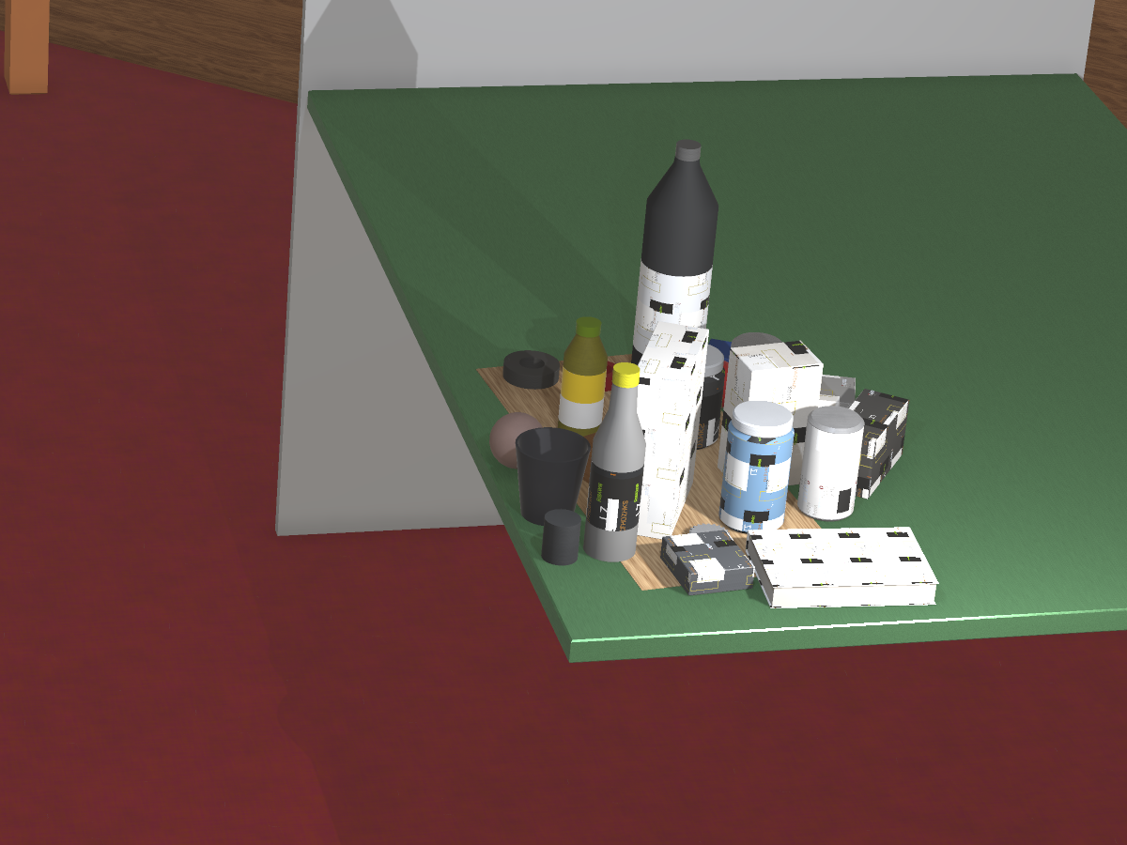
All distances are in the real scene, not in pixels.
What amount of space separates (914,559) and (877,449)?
0.686 ft

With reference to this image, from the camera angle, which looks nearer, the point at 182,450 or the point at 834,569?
the point at 834,569

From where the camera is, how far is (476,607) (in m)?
5.949

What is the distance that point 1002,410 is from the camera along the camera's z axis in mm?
5035

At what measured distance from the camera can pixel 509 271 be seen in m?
5.282

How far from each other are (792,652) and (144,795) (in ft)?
3.358

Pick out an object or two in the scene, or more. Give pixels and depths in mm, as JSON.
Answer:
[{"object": "can", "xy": [830, 463], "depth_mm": 4700}, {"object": "cup", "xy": [549, 470], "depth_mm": 4631}]

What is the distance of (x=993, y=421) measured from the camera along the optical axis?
16.428 ft

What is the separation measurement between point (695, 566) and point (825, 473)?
0.782 feet

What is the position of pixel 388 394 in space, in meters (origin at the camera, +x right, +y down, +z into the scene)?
(-0.260, -0.041, 6.029)

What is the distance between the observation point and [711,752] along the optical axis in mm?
5643

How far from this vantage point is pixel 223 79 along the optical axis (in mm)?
7615

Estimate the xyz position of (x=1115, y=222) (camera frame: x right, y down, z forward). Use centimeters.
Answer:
(75.7, -27.5, 557.9)

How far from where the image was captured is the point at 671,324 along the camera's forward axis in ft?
15.449

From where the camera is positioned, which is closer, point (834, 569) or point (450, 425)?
point (834, 569)

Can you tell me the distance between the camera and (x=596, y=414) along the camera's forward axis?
4.866m

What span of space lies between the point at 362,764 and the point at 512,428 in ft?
3.066

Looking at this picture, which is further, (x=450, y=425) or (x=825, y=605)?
(x=450, y=425)
